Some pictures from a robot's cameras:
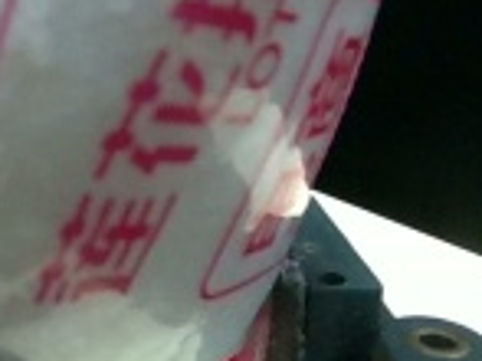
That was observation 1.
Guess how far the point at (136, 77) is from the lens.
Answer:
2 inches
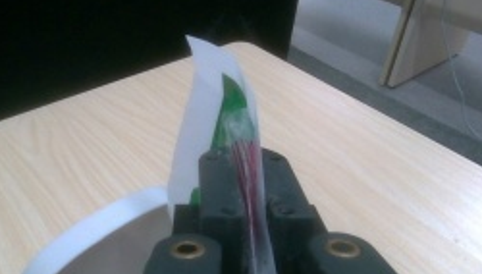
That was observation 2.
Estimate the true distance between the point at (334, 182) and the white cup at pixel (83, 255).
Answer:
13 inches
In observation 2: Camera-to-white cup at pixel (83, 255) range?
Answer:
5 inches
